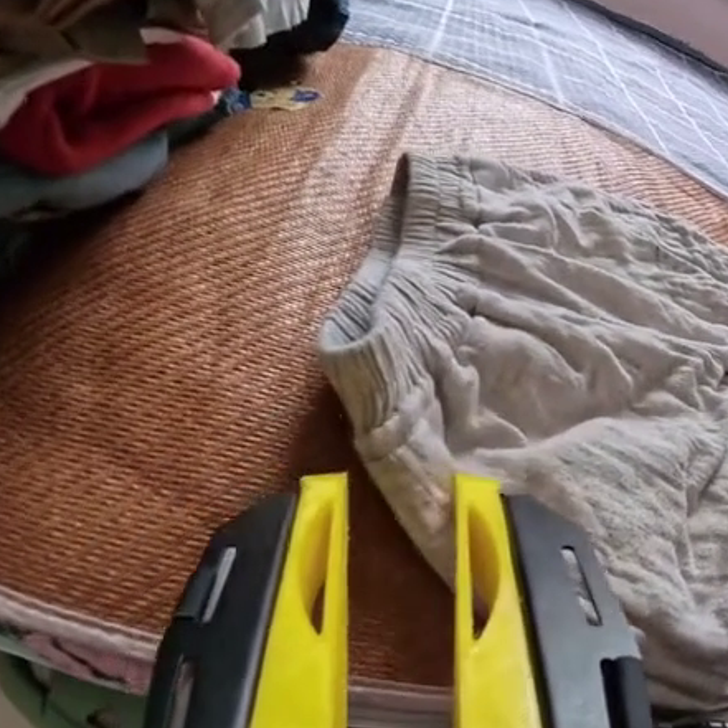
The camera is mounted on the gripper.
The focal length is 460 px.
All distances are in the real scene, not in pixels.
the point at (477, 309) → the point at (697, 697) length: 60.3 cm
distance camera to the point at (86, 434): 46.9 cm
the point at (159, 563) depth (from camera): 40.8 cm
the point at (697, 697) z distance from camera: 39.2 cm
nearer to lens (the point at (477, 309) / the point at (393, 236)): the point at (477, 309)
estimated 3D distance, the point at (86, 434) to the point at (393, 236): 50.3 cm
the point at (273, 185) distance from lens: 77.4 cm
